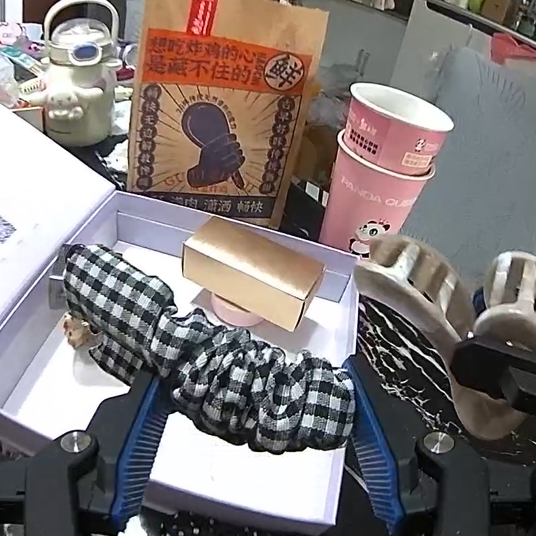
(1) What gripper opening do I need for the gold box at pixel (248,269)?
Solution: 56 millimeters
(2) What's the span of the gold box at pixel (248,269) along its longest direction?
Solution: 102 millimeters
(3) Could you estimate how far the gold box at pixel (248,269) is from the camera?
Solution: 300 millimeters
